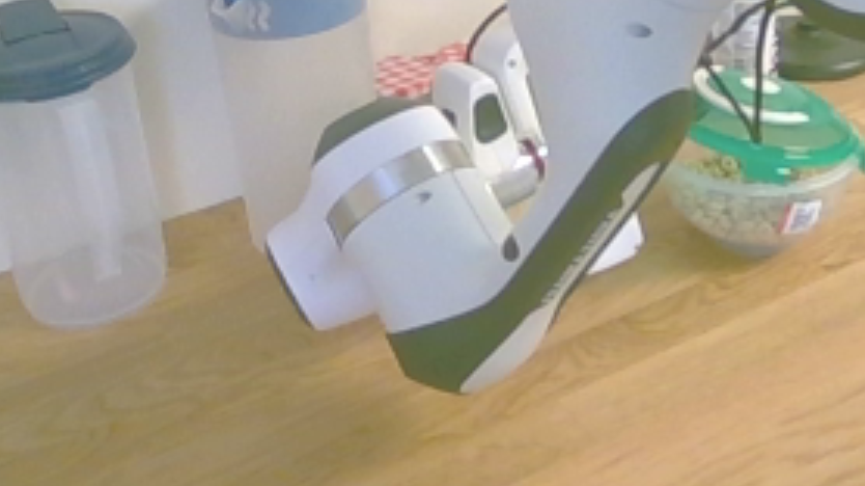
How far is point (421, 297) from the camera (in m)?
0.699
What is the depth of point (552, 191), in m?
0.598
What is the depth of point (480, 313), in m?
0.675
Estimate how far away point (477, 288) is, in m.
0.675
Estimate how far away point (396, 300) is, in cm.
70.9
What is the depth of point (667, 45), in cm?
55.1
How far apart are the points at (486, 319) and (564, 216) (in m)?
0.102
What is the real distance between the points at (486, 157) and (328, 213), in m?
0.126
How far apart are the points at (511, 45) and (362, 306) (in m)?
0.303
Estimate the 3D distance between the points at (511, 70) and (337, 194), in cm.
20.0
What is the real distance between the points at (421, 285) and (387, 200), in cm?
5.2
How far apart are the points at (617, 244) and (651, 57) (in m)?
0.379
